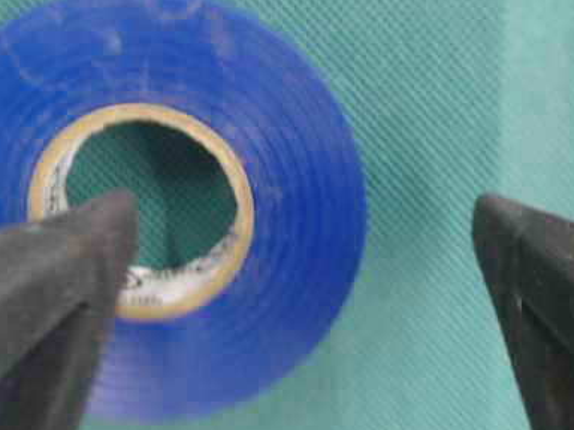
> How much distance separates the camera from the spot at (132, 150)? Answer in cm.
It's 17.3 cm away.
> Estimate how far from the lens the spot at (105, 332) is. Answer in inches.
It's roughly 6.0 in from the lens.
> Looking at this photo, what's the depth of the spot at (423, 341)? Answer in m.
That's 0.183 m.
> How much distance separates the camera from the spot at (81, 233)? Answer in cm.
Approximately 14.0 cm.
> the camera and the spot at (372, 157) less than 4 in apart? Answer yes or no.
no
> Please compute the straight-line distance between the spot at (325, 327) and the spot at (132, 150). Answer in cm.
That's roughly 4.8 cm.
